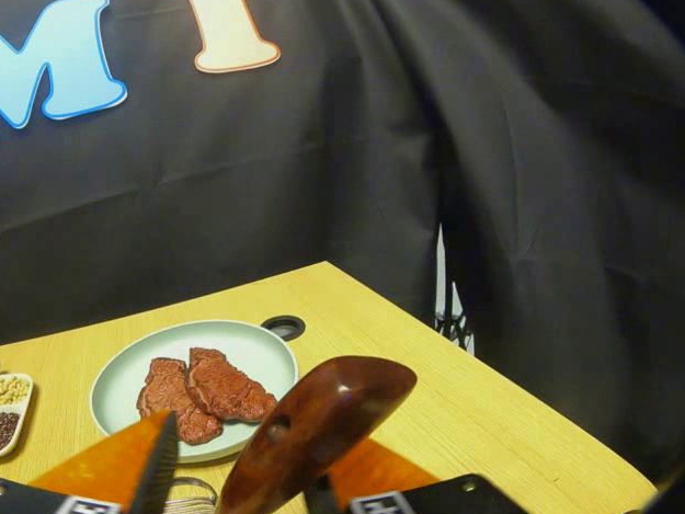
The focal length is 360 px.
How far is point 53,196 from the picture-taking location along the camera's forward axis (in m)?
0.395

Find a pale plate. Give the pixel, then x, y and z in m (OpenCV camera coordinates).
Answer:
(150, 345), at (-0.196, 0.108, 0.320)

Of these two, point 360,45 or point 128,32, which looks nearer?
point 128,32

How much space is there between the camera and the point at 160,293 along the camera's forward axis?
52.6 cm

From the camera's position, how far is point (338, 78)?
60.1 centimetres

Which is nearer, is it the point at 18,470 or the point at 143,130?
the point at 18,470

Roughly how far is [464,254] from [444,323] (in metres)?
0.238

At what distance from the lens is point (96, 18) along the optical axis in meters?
0.356

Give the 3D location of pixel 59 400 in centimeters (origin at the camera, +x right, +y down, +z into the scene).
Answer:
(-26.9, 16.9, 24.1)

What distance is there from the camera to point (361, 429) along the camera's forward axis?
0.078m

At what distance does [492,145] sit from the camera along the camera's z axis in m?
0.579

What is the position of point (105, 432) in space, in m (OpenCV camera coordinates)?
(-0.169, 0.157, 0.194)

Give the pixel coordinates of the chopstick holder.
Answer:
(190, 512)

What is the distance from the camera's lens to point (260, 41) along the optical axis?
0.520 metres

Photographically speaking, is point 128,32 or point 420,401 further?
point 128,32

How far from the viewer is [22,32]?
0.920 ft

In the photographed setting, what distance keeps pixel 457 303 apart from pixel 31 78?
1014 mm

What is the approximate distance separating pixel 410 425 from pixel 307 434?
8.42 inches

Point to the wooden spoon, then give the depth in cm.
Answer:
(284, 449), 8.0 cm

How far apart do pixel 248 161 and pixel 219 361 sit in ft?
1.276
